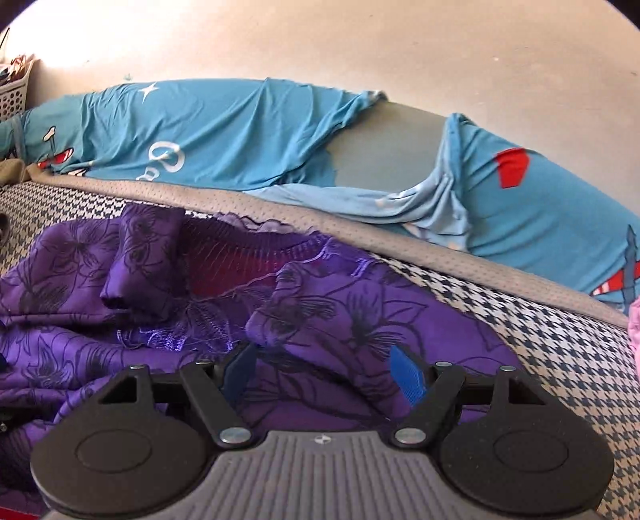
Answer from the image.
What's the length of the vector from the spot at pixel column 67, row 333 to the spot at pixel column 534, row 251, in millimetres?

515

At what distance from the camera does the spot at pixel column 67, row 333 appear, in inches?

6.5

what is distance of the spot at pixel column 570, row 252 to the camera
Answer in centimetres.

31.4

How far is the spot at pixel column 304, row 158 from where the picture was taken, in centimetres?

33.2

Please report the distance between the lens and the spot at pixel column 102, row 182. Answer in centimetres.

38.3

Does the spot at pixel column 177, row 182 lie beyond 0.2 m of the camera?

yes

